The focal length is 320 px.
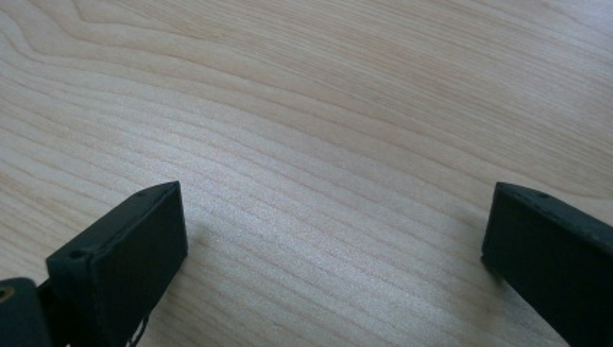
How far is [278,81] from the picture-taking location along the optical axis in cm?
12.8

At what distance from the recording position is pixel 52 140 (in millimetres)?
116

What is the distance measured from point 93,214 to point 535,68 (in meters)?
0.178

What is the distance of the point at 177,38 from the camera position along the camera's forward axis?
0.140 m

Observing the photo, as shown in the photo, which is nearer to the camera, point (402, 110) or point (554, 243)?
point (554, 243)

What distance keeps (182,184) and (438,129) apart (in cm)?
9.4

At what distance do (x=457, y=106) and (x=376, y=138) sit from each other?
36 millimetres

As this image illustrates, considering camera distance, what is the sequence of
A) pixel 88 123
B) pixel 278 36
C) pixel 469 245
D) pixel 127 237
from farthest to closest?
pixel 278 36 → pixel 88 123 → pixel 469 245 → pixel 127 237

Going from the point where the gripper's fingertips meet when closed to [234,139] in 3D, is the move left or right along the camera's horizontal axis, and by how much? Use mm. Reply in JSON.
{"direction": "left", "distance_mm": 35}

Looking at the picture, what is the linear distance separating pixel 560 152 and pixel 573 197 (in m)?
0.017

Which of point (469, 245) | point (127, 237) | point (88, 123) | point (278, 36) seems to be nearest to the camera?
point (127, 237)

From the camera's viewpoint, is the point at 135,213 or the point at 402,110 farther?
the point at 402,110

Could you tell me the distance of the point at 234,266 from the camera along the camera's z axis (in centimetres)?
9.5

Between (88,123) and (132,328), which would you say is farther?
(88,123)

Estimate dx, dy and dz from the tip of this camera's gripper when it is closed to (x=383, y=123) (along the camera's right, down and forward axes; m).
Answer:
(0.020, -0.025, 0.006)

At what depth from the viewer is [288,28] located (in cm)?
14.2

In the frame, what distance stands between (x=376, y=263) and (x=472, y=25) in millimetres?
119

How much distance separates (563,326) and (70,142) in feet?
0.511

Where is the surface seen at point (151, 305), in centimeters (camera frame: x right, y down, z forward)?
(-3.4, 2.9, 6.9)

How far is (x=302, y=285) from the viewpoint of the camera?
9.3 cm

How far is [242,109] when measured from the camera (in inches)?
4.80

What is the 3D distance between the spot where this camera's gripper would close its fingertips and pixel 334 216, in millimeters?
13

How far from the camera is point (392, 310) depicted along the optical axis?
90 millimetres

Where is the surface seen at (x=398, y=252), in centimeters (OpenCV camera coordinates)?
(2.8, 2.4, 9.7)

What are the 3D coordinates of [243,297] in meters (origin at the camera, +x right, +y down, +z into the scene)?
(-0.018, 0.036, 0.091)

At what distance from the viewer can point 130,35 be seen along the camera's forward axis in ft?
0.463

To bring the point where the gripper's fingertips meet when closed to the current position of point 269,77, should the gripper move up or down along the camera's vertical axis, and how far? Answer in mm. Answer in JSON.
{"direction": "up", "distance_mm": 46}
